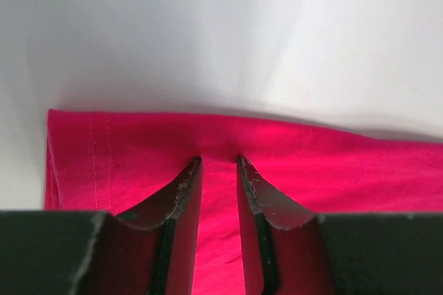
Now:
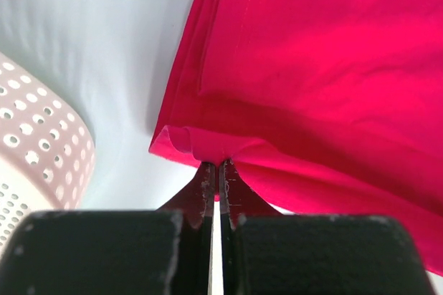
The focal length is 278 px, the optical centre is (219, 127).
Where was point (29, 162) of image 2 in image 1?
out of view
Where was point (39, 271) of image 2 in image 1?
on the gripper
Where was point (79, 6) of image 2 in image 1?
out of view
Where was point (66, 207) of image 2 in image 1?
out of view
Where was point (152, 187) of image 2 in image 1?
out of view
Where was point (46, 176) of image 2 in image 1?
out of view
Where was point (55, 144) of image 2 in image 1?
out of view
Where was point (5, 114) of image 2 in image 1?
out of view
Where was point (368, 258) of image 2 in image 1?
on the gripper
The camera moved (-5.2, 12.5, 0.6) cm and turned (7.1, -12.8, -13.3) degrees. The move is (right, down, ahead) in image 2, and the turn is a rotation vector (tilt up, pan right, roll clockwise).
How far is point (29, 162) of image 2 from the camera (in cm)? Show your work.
Match in image 1: out of view, so can't triangulate
Depth ≈ 13.2 cm
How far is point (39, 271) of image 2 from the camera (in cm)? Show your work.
Match in image 1: it moves with the camera, so can't triangulate
Depth ≈ 2.9 cm
